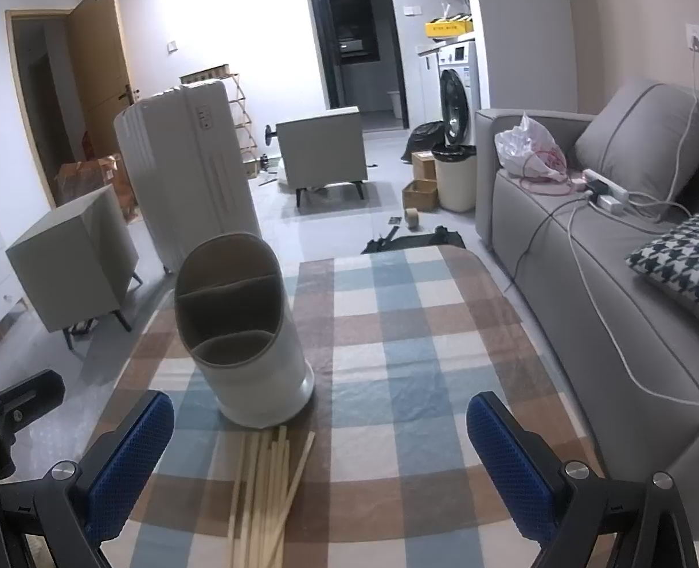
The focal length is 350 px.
<question>Compute the norm of the vector from the surface at column 477, row 16 to the surface at column 271, row 395. Use feet.</question>
<answer>5.8 ft</answer>
<question>For the surface at column 259, row 35 and the surface at column 271, row 395, which is farther from the camera?</question>
<answer>The surface at column 259, row 35 sits farther back.</answer>
<question>What depth does the camera see the surface at column 336, row 170 at (feet)?</question>
<answer>Somewhere near 5.9 ft.</answer>
<question>Depth reading at the surface at column 223, row 0 (feet)?</question>
<answer>It's 6.7 ft away.</answer>
<question>Camera-to-surface at column 245, row 280 range (feet)?</question>
<answer>Somewhere near 1.1 ft.</answer>
<question>What is the depth value of the surface at column 149, row 175 (feet)?</question>
<answer>Approximately 3.2 ft.</answer>
<question>Distance of the surface at column 477, row 16 from camera < 2.9 ft? Yes or no?</question>
<answer>no</answer>
<question>In three-dimensional space, how far apart are the surface at column 223, row 0 and the surface at column 245, row 280 (feet)?</question>
<answer>~9.9 ft</answer>
